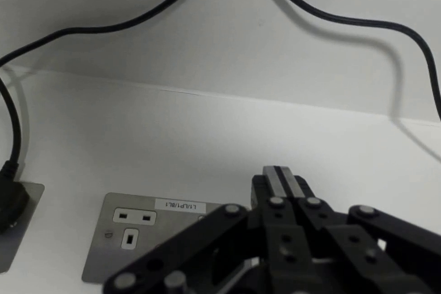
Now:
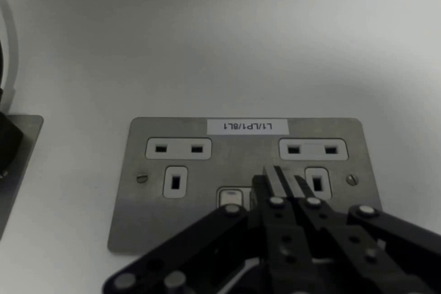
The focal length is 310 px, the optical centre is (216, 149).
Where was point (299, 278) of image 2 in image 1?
on the gripper
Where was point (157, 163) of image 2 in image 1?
[119, 225]
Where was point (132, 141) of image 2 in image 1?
[105, 208]
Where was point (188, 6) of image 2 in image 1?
[153, 114]
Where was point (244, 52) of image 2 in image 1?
[186, 153]
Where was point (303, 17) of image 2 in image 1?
[227, 133]
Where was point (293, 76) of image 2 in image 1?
[214, 174]
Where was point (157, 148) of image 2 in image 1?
[120, 215]
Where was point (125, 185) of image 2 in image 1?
[97, 239]
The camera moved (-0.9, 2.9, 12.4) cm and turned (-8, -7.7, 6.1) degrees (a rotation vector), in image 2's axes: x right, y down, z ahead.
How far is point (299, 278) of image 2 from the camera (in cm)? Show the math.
In image 1: it moves with the camera, so can't triangulate
Depth: about 7.8 cm
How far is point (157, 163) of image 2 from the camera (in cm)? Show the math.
In image 1: (119, 225)
Lens distortion: small
With the camera's turn undone = (119, 225) rotated by (8, 7.7, -6.1) degrees = (171, 186)
Shift in y = 186 - 163 = 23 px
Pixels from centre = 186 - 149 = 37 px
Depth = (focal length * move down - pixels from centre * move ahead) / shift = (310 * 2.9 - 37 * 12.4) / 23 = (899 - 458.8) / 23 = 440.2 / 23 = 19.1 cm
